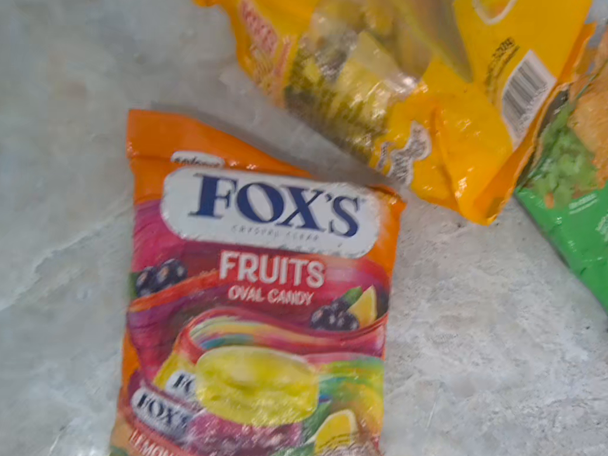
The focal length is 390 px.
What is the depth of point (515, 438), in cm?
23.8
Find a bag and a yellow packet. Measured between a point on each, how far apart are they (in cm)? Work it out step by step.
Bag: pixel (250, 406), depth ≈ 16.9 cm
Yellow packet: pixel (410, 34), depth ≈ 16.6 cm
Gap in the image plane ≈ 16.3 cm
Depth gap = 16.9 − 16.6 = 0.3 cm
Distance = √(gap in the image plane² + depth gap²) = √(16.3² + 0.3²) = 16.3 cm
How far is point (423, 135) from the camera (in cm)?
18.1
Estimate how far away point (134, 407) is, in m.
0.16
